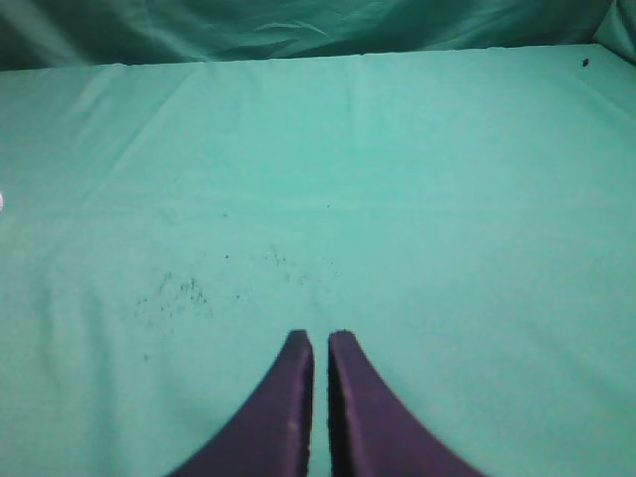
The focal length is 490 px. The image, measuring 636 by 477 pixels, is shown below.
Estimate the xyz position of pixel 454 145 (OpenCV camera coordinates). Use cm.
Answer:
(12.1, -6.8, 44.2)

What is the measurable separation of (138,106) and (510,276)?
1.506ft

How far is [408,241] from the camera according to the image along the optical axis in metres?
0.345

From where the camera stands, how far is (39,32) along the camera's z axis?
28.89 inches

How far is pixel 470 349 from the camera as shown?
0.271 metres

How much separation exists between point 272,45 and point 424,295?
505 mm

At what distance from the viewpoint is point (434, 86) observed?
1.774 ft

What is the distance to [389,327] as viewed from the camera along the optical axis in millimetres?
287

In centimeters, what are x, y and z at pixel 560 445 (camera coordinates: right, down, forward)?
(11.1, 10.4, 22.8)

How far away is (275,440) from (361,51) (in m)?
0.660

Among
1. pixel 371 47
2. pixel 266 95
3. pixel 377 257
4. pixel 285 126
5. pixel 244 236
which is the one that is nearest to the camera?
pixel 377 257

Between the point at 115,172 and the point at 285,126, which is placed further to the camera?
the point at 285,126

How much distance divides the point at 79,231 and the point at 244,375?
0.679ft

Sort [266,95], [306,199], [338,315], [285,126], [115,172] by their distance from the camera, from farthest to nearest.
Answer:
[266,95]
[285,126]
[115,172]
[306,199]
[338,315]

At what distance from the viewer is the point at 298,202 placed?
394mm

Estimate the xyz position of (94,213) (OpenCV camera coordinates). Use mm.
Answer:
(-187, -6, 408)

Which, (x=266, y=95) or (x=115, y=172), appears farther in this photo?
(x=266, y=95)

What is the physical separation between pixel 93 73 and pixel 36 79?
0.085m

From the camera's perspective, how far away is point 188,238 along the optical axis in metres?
0.369

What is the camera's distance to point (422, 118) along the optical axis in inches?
19.12

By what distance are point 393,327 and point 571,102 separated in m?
0.336

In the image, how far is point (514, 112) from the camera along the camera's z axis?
0.479 meters

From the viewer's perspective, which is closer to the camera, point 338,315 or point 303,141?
point 338,315
